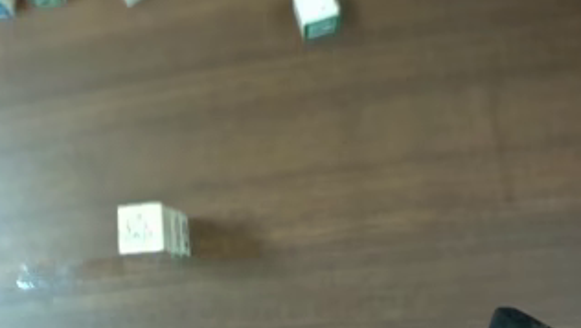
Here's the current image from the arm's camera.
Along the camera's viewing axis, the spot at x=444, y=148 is 47.5 cm out.
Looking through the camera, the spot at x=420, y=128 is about 48.0 cm away.
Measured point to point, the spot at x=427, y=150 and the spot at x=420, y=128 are 1.8 cm apart.
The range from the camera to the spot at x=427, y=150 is 47.6 cm.
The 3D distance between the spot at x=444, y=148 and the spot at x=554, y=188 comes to 7.9 cm.
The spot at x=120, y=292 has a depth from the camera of 45.6 cm.
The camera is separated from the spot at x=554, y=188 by 46.5 cm.
